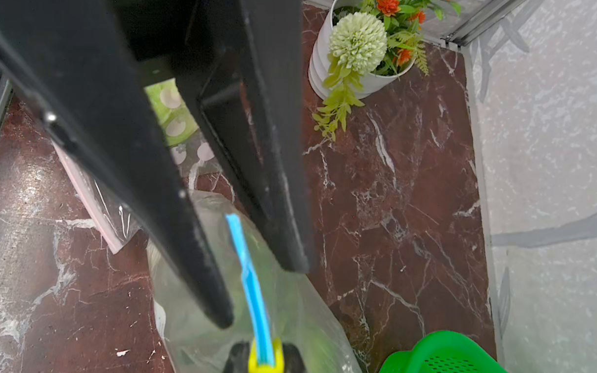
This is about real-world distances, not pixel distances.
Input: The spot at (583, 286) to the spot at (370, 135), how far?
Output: 13 inches
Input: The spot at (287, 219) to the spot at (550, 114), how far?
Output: 24 inches
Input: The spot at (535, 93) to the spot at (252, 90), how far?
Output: 25 inches
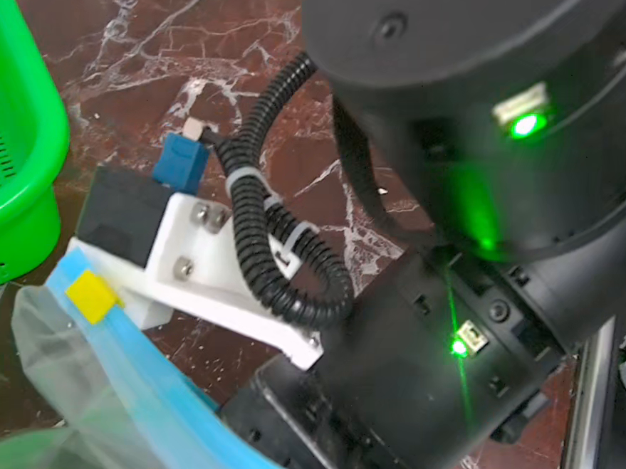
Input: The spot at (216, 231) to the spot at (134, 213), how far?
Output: 1 inch
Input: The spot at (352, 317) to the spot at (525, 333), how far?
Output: 2 inches
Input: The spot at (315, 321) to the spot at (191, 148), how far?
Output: 3 inches
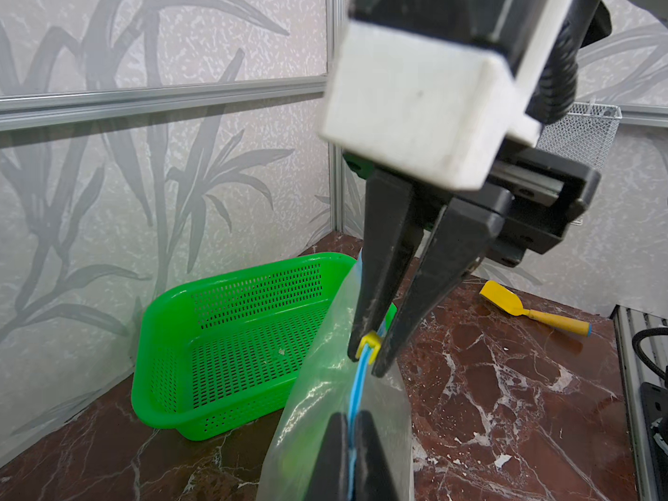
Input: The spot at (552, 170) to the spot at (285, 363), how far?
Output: 20 inches
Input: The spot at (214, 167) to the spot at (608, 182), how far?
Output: 30 inches
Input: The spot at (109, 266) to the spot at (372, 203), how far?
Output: 21 inches
